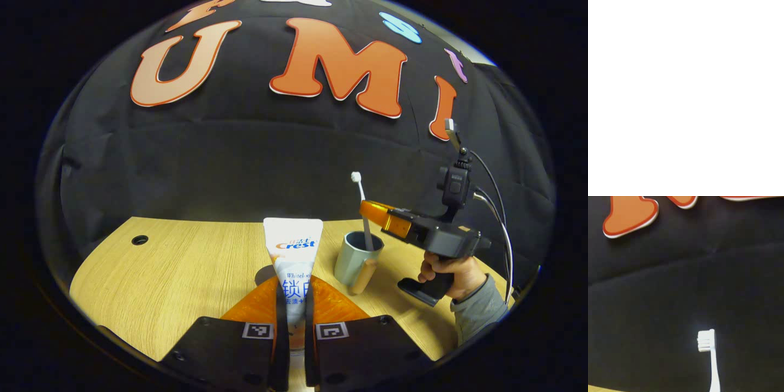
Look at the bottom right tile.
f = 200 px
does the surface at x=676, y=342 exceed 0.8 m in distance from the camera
no

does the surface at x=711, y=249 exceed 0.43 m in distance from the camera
no

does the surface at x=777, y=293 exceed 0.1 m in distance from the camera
yes

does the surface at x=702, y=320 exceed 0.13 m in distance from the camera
yes

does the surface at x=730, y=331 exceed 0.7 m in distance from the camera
no

